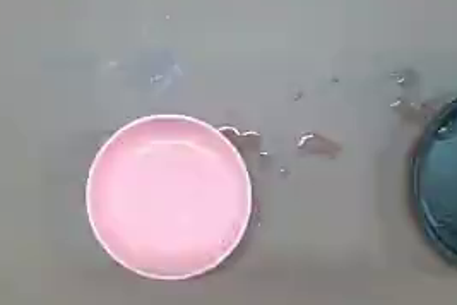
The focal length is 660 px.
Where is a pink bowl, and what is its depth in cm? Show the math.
Pixel: (168, 182)
Endpoints: (86, 197), (250, 197)
Size in the image = 250 - 86 = 164 px
Physical size ≈ 13.7 cm
Depth = focal length * physical size / size in the image = 660 * 13.7 / 164 = 55.1 cm
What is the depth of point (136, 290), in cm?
60.4
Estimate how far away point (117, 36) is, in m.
0.579
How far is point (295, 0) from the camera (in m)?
0.570
